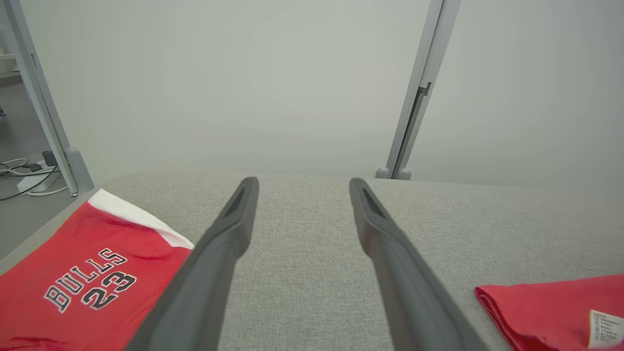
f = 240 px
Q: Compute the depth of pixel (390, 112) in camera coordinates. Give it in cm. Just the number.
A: 65.6
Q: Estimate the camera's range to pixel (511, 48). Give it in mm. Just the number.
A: 569
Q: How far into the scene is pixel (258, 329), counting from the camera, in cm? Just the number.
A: 19.6
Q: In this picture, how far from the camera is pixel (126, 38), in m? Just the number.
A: 0.557
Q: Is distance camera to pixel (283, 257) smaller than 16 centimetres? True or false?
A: false
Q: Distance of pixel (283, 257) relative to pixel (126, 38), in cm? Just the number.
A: 66.0
